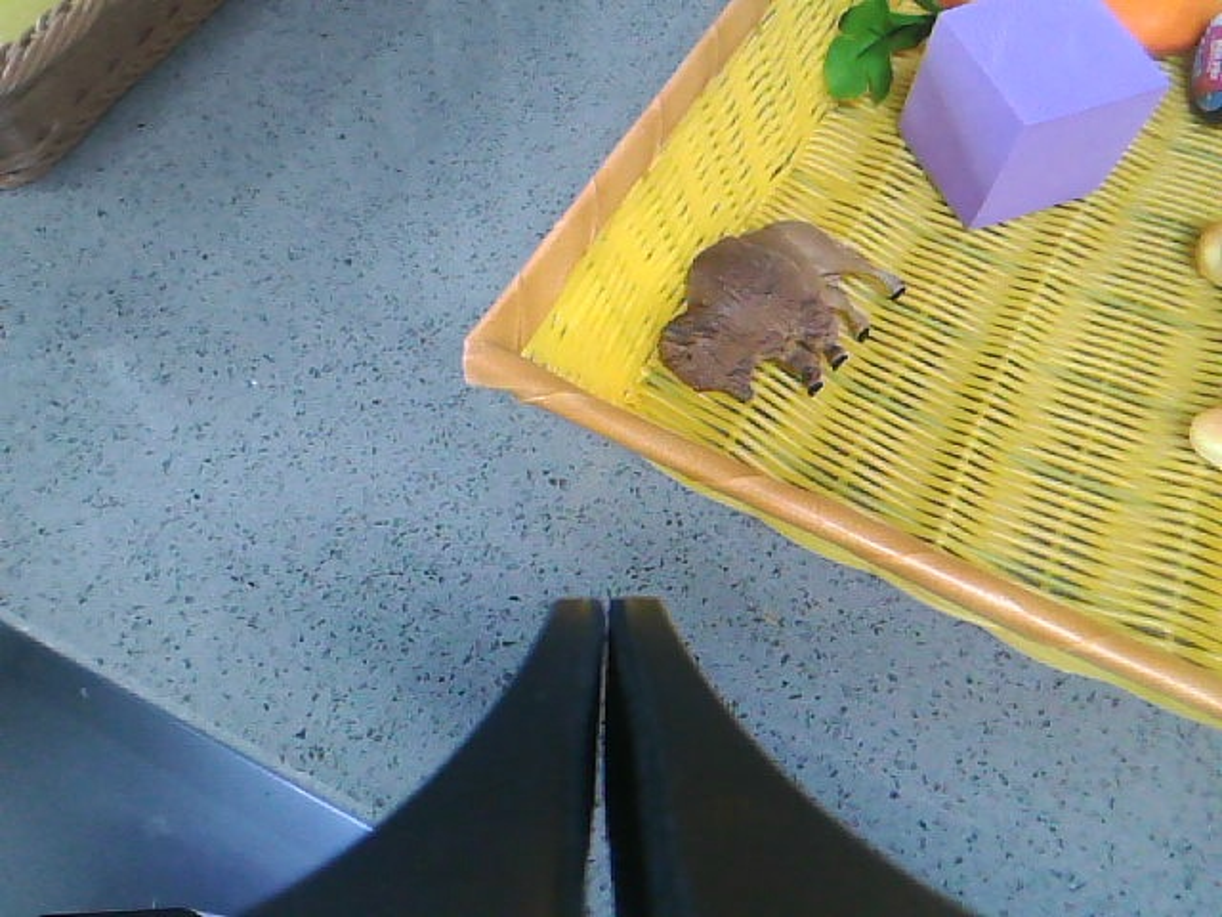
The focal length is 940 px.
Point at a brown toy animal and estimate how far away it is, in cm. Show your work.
Pixel: (764, 310)
Opposite edges: (692, 267), (841, 362)
Span in pixels = sqrt((841 - 692)^2 + (362 - 267)^2) = 177 px
True span: about 6.0 cm
Distance = focal length * true span / span in pixels = 940 * 6.0 / 177 = 31.9 cm
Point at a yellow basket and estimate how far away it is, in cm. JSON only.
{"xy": [764, 501], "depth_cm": 24.1}
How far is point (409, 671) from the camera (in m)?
0.286
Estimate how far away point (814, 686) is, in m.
0.283
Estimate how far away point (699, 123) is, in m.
0.319
